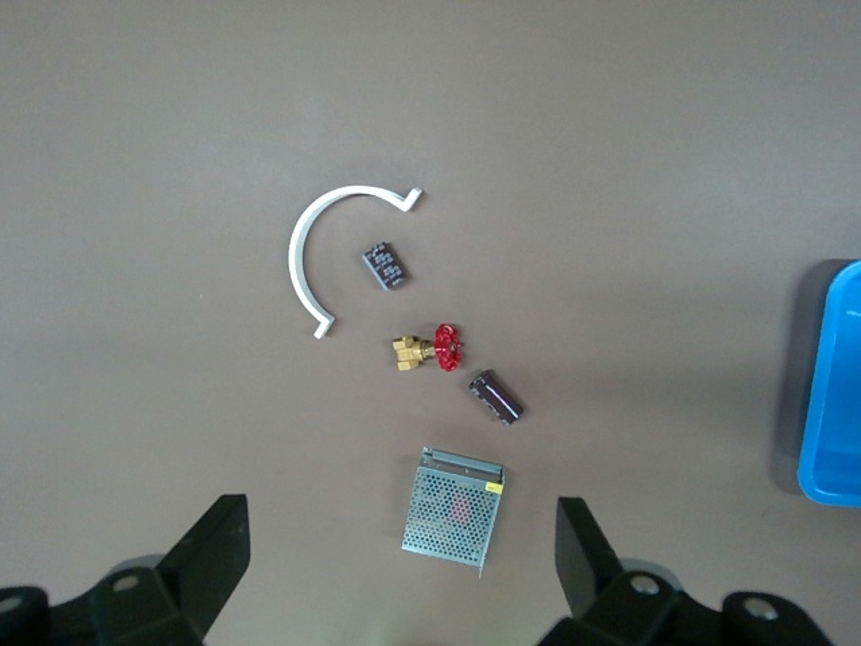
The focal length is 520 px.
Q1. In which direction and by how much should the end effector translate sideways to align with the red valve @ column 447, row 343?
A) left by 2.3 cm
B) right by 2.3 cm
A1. B

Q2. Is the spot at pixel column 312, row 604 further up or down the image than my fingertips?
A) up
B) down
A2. B

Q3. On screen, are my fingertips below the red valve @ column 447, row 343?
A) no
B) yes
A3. B

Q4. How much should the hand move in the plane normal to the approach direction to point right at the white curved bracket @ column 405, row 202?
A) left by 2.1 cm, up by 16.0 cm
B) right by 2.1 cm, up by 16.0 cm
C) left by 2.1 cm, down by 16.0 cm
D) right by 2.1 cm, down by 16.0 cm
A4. A

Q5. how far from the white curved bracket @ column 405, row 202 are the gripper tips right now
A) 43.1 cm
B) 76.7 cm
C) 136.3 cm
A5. A

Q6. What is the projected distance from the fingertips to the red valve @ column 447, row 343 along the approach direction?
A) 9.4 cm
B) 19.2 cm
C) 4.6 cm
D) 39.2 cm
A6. D

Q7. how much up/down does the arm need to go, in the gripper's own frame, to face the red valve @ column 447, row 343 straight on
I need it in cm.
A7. up by 1.2 cm

